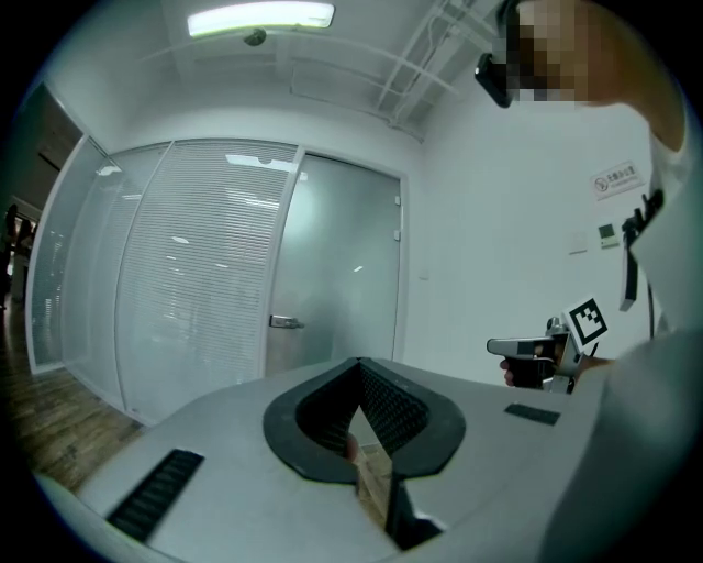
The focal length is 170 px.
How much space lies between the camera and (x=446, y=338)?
3.176 feet

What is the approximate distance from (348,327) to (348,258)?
0.456 metres

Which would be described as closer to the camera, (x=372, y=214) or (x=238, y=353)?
(x=238, y=353)

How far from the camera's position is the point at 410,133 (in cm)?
143.1

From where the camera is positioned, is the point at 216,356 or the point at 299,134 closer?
the point at 216,356

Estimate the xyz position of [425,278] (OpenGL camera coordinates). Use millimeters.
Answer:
(564, 7, -1223)

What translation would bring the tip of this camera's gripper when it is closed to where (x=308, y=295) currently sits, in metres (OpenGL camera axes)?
(-0.287, -0.044, -0.902)

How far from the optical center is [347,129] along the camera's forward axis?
47.48 inches

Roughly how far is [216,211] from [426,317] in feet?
5.359

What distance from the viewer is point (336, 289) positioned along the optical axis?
3.510ft

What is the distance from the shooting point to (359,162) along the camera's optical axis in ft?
3.908

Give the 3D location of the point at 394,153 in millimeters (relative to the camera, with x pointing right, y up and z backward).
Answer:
(399, 1198, -1326)

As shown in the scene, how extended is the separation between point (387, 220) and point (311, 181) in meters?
0.640

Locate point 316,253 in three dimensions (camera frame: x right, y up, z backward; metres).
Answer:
(-0.233, 0.170, -1.054)

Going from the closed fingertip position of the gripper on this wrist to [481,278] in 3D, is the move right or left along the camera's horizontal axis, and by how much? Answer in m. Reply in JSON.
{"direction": "right", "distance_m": 0.727}

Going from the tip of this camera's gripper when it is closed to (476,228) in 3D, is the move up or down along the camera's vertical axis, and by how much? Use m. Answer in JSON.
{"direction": "up", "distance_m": 0.374}

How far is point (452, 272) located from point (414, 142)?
1.516 m

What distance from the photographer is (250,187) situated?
91.8 centimetres

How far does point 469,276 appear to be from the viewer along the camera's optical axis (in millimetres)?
890

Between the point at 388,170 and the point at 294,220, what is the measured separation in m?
0.911

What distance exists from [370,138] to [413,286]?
1.408m

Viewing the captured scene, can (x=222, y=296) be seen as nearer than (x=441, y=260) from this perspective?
Yes

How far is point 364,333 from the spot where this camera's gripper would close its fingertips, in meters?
1.034

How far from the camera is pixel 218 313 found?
800mm

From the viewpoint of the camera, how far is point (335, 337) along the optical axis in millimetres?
1034
